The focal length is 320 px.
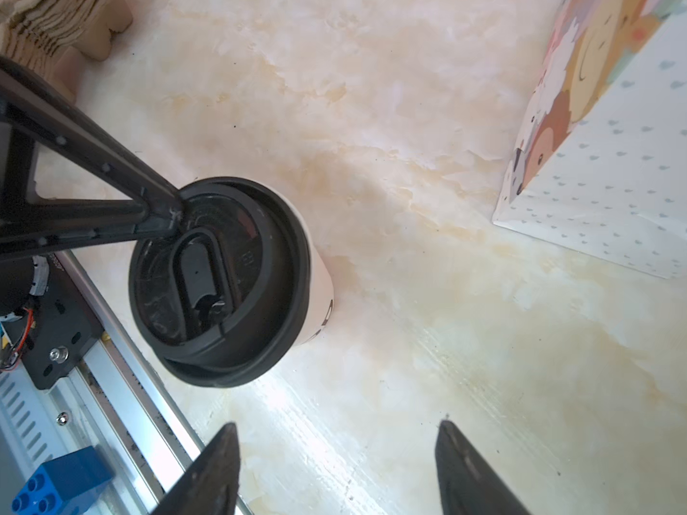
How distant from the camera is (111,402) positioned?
0.269 m

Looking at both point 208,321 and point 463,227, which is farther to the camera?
point 463,227

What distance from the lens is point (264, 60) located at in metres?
0.313

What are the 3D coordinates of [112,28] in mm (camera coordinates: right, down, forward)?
(-254, -236, 346)

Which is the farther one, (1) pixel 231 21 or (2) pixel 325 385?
(1) pixel 231 21

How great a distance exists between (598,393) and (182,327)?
0.802 feet

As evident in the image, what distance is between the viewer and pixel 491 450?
212 millimetres

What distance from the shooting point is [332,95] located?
0.953 feet

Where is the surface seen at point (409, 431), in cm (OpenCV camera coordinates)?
(4.5, 11.2, 22.3)

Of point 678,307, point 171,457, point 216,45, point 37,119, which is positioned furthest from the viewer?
point 216,45

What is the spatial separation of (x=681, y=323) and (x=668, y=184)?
12.0 centimetres

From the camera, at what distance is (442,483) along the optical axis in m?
0.087

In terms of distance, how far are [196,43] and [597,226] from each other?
15.24 inches

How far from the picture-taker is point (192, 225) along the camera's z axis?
142 millimetres

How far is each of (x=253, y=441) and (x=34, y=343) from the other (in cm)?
22.3

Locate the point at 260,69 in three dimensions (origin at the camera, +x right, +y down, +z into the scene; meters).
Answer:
(-0.081, -0.172, 0.312)

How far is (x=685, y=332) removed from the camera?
20.7cm

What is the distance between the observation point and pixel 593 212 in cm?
18.0

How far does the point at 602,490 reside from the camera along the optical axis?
19.8 centimetres

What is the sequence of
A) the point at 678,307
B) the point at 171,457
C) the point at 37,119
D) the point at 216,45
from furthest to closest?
the point at 216,45 → the point at 171,457 → the point at 678,307 → the point at 37,119

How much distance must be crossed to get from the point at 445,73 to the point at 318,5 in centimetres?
14.5

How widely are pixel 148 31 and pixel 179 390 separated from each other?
360 mm

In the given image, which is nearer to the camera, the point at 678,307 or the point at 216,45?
the point at 678,307
